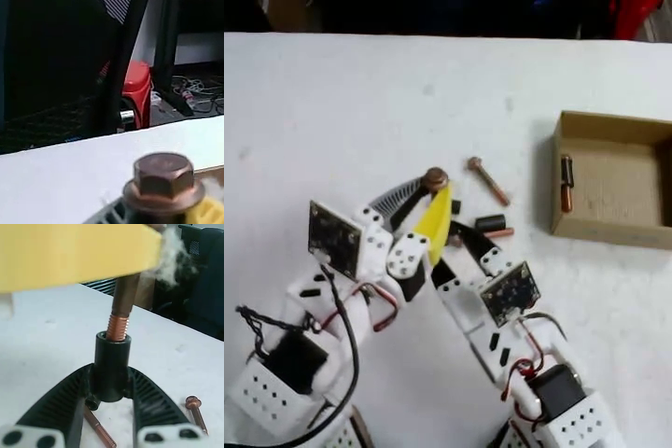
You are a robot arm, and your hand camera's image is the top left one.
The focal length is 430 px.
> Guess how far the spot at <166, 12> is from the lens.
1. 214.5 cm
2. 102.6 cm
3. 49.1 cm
1. 214.5 cm
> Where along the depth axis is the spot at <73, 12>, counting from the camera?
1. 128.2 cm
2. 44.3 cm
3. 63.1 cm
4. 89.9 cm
3. 63.1 cm
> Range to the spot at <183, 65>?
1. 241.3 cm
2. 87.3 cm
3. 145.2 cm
1. 241.3 cm
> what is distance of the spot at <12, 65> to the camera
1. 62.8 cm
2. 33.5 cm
1. 62.8 cm
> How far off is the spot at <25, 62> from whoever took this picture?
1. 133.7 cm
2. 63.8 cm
2. 63.8 cm
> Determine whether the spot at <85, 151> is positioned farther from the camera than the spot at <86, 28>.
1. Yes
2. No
2. No
